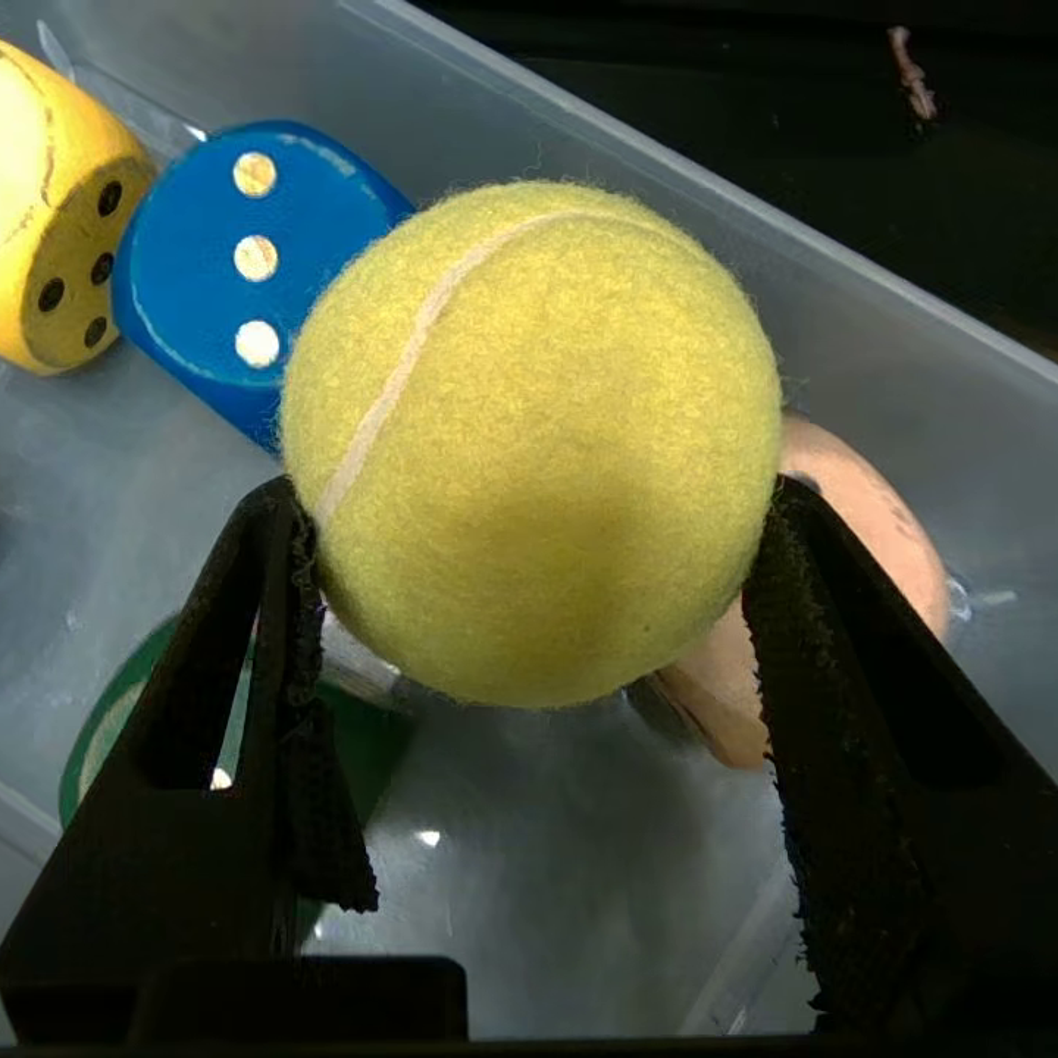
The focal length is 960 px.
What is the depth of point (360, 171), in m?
0.168
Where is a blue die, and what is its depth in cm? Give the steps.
Pixel: (266, 207)
Edges: (178, 378), (318, 131)
Apparent size = sqrt((318 - 178)^2 + (378 - 131)^2) = 284 px
Actual size: about 5.0 cm
Depth = focal length * actual size / apparent size = 960 * 5.0 / 284 = 16.9 cm
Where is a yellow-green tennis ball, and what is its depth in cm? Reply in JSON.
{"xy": [534, 379], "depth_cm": 8.8}
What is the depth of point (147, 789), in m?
0.075
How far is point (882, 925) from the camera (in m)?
0.072
